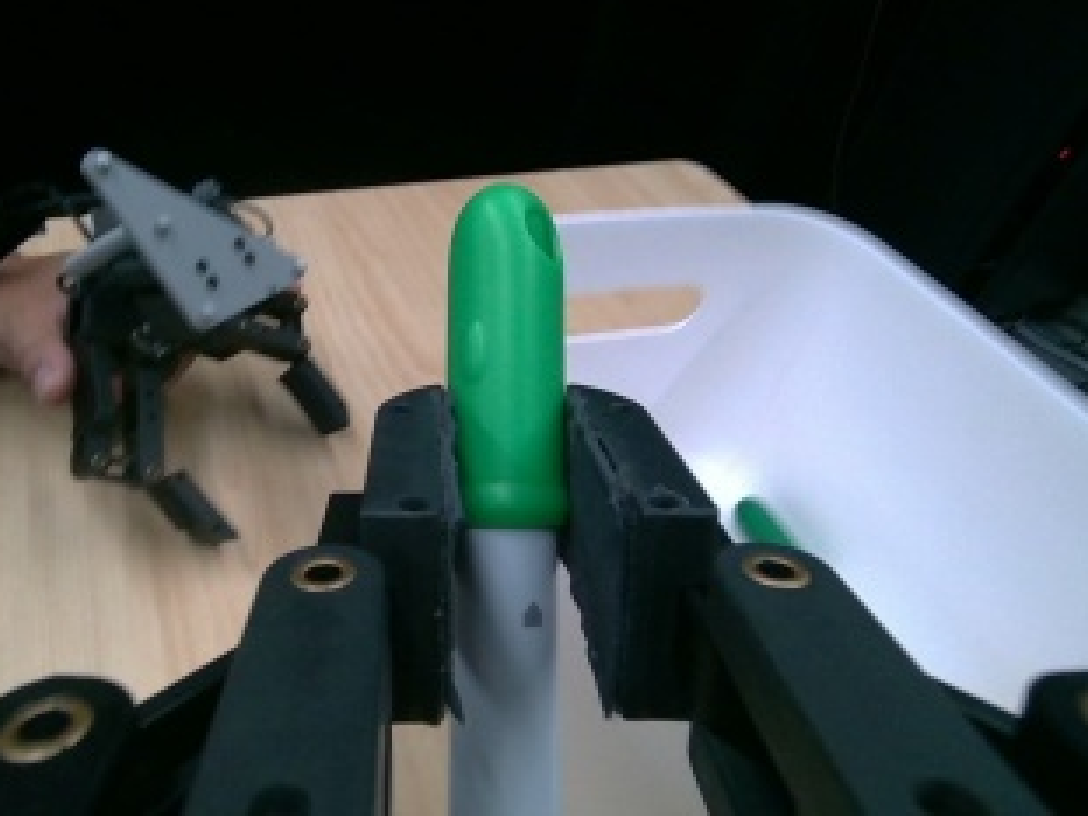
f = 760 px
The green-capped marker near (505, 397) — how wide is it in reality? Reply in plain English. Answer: I'd say 0.017m.
